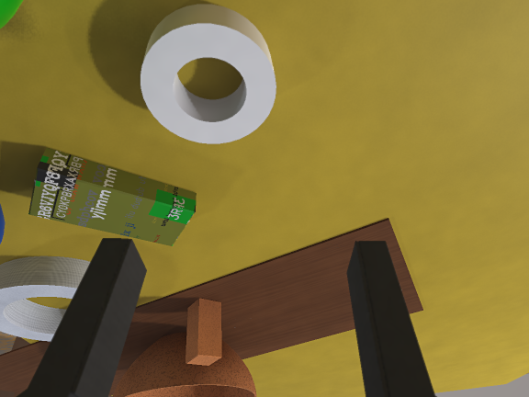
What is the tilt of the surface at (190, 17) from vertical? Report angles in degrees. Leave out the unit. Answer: 0
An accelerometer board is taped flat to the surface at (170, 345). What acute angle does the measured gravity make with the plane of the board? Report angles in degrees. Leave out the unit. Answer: 40
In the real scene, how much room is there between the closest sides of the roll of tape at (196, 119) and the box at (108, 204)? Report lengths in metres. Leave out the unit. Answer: 0.05
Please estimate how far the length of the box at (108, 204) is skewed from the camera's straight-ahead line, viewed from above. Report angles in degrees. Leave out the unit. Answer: 54
